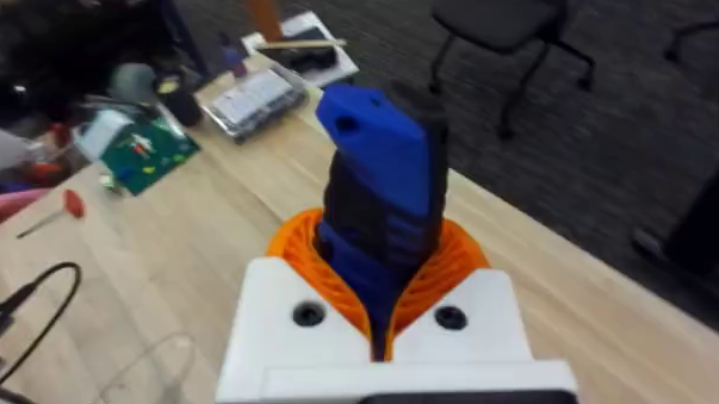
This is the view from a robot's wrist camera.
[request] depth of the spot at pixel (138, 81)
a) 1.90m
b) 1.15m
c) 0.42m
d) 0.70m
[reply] b)
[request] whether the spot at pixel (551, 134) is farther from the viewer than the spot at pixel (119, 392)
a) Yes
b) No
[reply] a)
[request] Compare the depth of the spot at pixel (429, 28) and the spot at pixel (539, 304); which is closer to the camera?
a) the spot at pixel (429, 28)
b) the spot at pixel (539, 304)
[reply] b)
